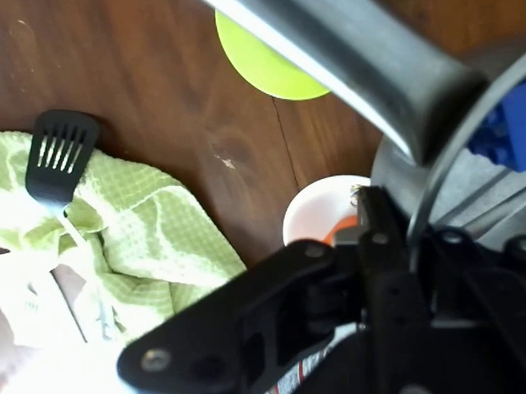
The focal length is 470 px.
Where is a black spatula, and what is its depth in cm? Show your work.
Location: (60, 157)
Endpoints: (41, 204), (72, 111)
Span in pixels = √((72 − 41)² + (204 − 111)²) = 98 px
Real span ≈ 10.7 cm
Depth = focal length × real span ÷ span in pixels = 470 × 10.7 ÷ 98 = 51.3 cm
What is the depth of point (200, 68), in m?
0.439
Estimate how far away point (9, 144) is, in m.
0.541
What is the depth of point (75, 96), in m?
0.504
